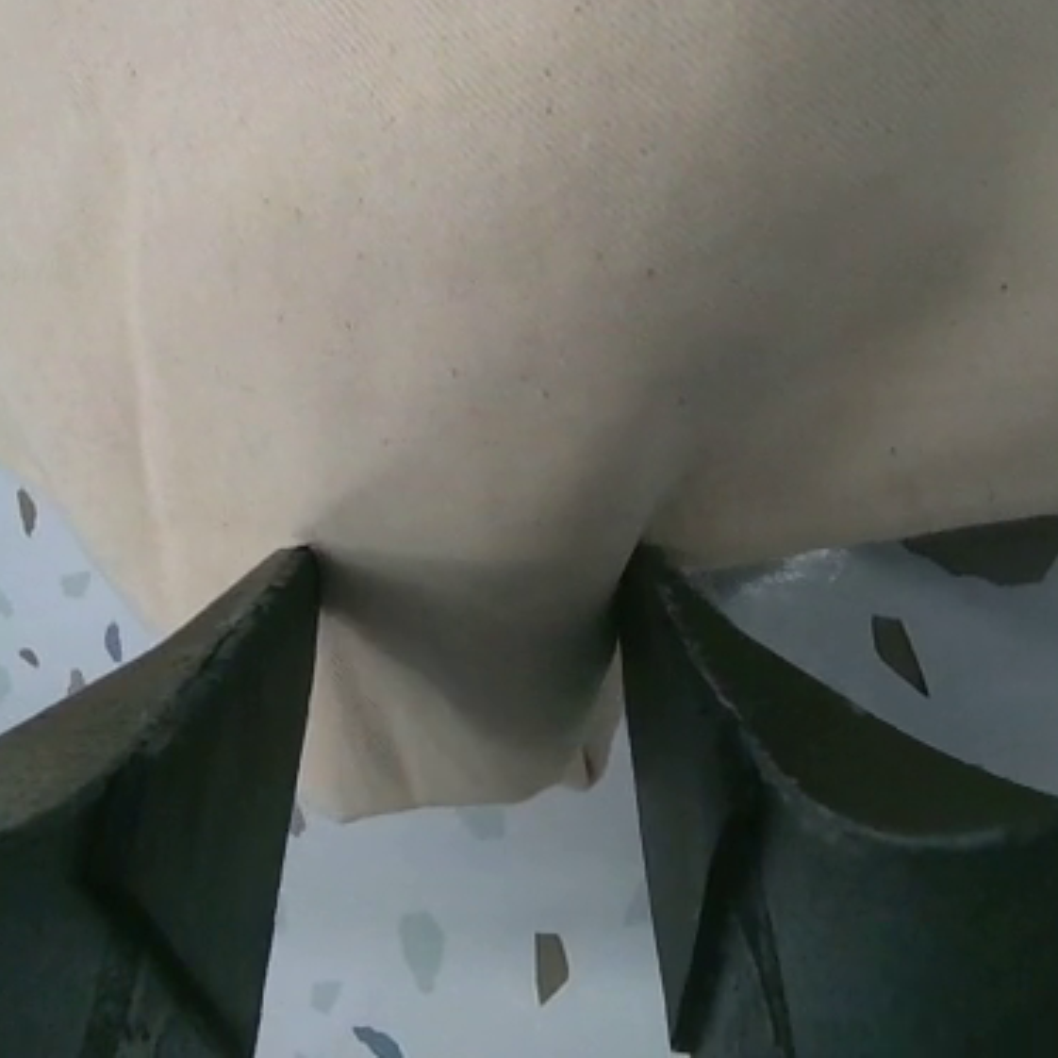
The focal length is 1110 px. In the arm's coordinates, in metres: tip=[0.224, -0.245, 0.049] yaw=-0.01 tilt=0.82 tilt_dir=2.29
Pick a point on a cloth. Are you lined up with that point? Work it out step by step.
Cloth: at (471, 151)
Where the gripper would land if lowered straight down: (469, 570)
Gap right in the picture ≈ 0.019 m
Gap up in the picture ≈ 0.057 m
Picture right, in the arm's axes = (cos(yaw), sin(yaw)) = (cos(-0.01), sin(-0.01)) = (1.000, -0.010)
Picture up, in the arm's axes = (-sin(yaw), cos(yaw)) = (0.010, 1.000)
Move = gap right × picture right + gap up × picture up = 0.019 × (1.000, -0.010) + 0.057 × (0.010, 1.000) = (0.020, 0.057) m
New position = tip + move = (0.224, -0.245) + (0.020, 0.057) = (0.244, -0.188) m
Distance to move = √(0.020² + 0.057²) = 0.060 m
Lined up (within 0.02 m)? 0.060 ≥ 0.02, so no
